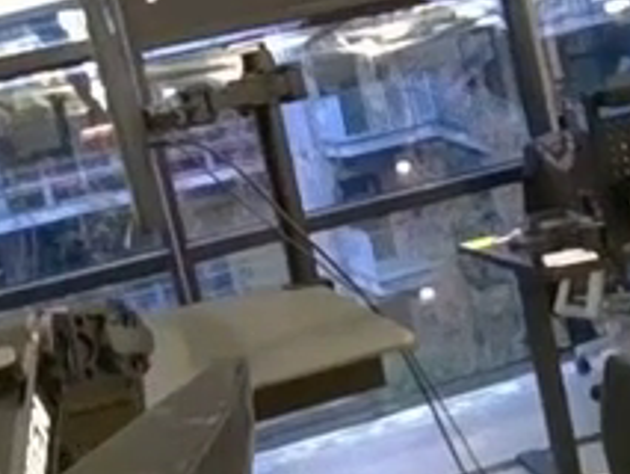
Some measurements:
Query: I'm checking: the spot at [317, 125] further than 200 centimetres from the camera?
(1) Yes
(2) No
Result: (1)
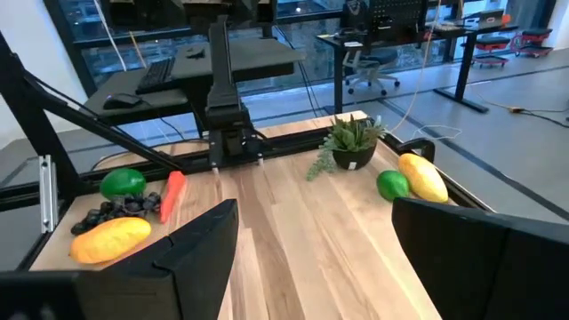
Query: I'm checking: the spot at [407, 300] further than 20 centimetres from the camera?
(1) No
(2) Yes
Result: (2)
